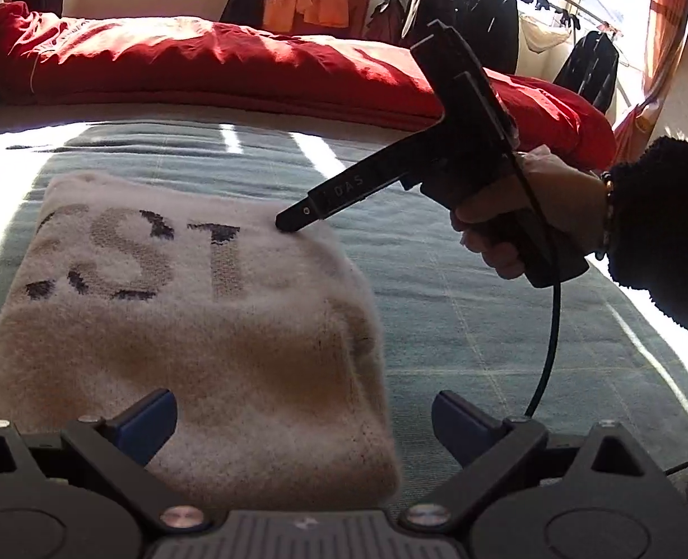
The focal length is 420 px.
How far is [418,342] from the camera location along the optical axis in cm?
34.4

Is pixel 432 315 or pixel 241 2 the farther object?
pixel 241 2

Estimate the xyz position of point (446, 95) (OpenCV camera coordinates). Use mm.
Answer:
(62, -109, 227)

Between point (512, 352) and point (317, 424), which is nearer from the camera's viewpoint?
point (317, 424)

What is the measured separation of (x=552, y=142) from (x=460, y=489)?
119.6 centimetres

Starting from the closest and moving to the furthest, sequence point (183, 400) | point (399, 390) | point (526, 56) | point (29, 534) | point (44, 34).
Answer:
1. point (29, 534)
2. point (183, 400)
3. point (399, 390)
4. point (44, 34)
5. point (526, 56)

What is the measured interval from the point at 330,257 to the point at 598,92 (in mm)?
2436

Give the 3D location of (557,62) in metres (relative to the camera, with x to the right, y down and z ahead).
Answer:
(1.500, -1.492, 2.331)

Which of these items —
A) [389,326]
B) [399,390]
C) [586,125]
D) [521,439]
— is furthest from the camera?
[586,125]

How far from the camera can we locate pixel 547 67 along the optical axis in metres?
2.426

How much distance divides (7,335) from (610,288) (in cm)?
68.1

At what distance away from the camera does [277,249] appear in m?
0.271

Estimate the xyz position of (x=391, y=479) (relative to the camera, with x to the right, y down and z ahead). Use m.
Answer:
(0.022, 0.085, 0.165)

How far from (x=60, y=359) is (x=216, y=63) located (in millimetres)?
736

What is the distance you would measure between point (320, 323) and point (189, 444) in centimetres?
8.6

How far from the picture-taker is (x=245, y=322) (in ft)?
0.667

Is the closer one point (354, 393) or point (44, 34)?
point (354, 393)

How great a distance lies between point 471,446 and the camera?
11.0 centimetres

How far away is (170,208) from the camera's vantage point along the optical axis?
0.950ft

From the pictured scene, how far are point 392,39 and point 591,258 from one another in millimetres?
1623

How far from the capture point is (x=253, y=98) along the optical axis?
2.525 feet

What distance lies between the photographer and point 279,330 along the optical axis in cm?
20.2

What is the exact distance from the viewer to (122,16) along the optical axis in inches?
68.41
